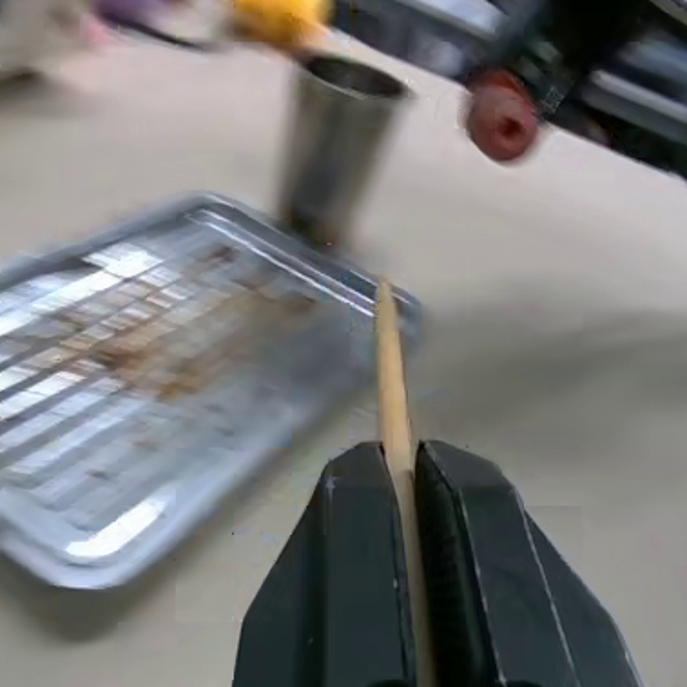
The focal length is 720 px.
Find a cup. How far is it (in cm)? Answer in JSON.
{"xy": [347, 100], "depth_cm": 33.5}
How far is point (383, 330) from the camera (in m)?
0.161
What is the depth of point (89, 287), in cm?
29.6
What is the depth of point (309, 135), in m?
0.352
